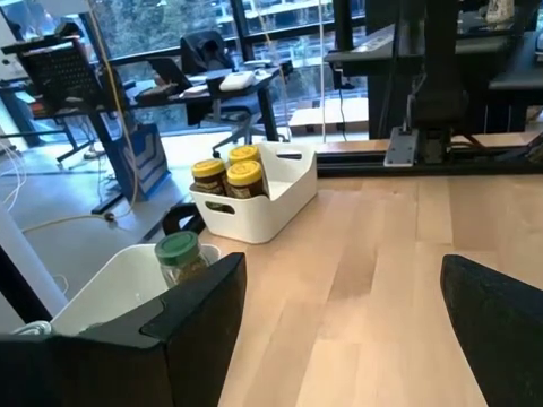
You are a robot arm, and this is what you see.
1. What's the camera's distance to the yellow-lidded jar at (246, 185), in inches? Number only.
20
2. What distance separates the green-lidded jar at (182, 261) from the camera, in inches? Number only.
14
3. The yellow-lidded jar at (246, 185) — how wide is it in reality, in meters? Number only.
0.05
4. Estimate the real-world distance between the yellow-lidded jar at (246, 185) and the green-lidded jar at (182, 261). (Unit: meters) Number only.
0.17
